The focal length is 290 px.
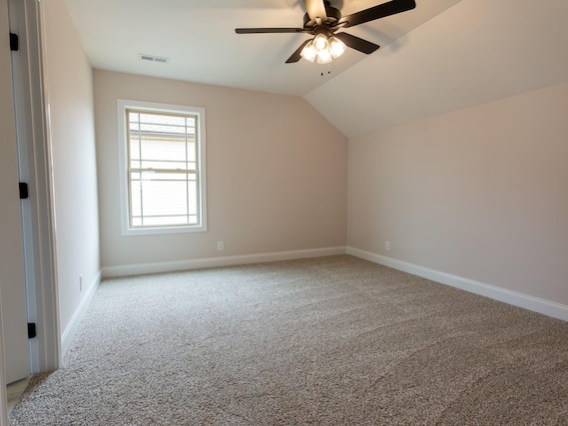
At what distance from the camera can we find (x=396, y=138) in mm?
4275

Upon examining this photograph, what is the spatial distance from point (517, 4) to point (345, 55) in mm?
1547

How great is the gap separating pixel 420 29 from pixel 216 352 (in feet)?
10.8

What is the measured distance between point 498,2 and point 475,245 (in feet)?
7.64

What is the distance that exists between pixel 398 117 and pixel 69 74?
3.76 m

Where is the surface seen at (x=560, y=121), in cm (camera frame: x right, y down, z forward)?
(247, -82, 259)

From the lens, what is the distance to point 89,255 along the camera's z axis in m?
3.18

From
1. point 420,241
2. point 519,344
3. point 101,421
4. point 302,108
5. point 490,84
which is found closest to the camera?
point 101,421

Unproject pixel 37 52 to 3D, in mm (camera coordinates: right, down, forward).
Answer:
(-1470, -959, 1784)

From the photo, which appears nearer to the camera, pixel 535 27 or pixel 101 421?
pixel 101 421

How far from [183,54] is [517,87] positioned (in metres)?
3.48

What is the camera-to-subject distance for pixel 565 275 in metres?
2.61

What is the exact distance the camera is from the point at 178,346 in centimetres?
221

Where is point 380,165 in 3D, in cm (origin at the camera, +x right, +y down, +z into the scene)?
(151, -75, 457)

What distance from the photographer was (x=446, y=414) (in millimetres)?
1508

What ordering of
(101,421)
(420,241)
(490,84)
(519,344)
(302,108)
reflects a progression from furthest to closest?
(302,108) > (420,241) > (490,84) > (519,344) > (101,421)

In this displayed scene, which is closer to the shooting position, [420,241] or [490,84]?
[490,84]

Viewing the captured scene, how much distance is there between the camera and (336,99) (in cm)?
441

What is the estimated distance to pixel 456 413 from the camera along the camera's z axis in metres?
1.52

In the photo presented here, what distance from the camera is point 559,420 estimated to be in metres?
1.46

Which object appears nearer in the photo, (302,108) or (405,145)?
(405,145)

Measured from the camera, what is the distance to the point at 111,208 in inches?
155

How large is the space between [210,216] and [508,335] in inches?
145
